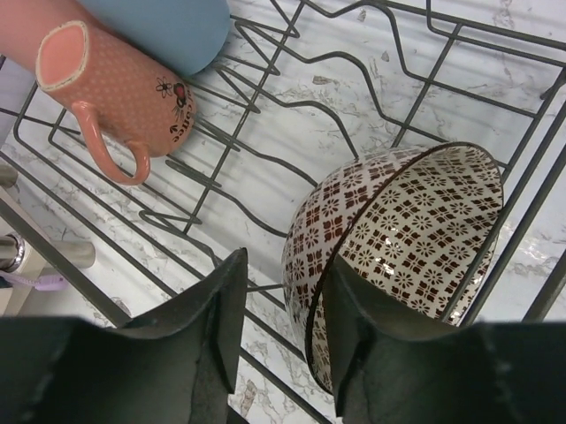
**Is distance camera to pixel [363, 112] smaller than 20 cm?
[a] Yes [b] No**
[b]

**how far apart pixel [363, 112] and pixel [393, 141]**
3.1 cm

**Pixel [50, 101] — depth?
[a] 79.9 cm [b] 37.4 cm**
[b]

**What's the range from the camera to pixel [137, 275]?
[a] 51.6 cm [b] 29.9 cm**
[b]

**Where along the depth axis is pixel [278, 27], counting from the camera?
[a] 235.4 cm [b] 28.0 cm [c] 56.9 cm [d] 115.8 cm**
[b]

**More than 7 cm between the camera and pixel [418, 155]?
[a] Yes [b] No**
[a]

